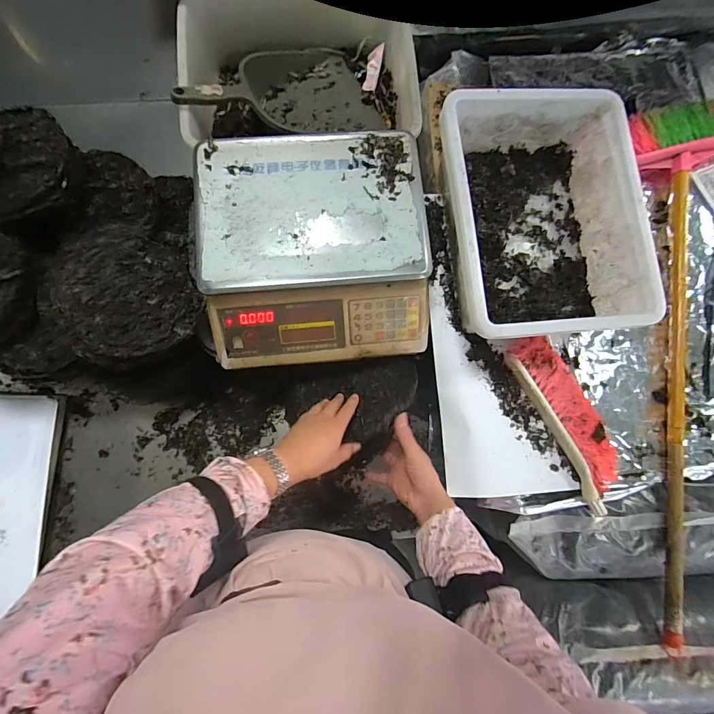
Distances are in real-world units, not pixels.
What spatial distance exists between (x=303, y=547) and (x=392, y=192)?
1.616 feet

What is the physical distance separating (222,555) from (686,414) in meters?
0.75

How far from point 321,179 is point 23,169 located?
50.3 cm

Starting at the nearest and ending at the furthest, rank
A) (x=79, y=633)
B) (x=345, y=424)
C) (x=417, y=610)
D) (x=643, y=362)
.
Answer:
1. (x=79, y=633)
2. (x=417, y=610)
3. (x=345, y=424)
4. (x=643, y=362)

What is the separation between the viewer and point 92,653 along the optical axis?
22.8 centimetres

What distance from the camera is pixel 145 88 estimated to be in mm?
901

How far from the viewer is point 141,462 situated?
748mm

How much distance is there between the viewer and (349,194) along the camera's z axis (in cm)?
55.0

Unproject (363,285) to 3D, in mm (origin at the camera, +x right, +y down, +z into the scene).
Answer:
(9, -103, 554)

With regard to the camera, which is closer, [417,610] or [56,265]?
[417,610]

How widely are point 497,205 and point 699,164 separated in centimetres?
40.0

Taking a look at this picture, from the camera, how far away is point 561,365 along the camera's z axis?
598 mm

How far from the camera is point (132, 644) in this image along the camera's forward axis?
0.857 ft

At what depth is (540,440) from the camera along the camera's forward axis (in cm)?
61.5

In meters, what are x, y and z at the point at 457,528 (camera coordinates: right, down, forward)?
(0.129, 0.219, 0.487)

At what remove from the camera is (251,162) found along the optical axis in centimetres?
55.3

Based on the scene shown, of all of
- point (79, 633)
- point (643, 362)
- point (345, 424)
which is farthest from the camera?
point (643, 362)

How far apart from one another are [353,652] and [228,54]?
0.95 m

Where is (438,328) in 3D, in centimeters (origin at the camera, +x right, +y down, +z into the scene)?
(13.5, -4.8, 62.7)

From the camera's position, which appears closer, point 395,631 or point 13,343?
point 395,631

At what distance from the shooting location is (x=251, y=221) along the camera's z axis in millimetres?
539

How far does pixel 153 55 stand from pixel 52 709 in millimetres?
1122

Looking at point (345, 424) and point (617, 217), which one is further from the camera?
point (617, 217)
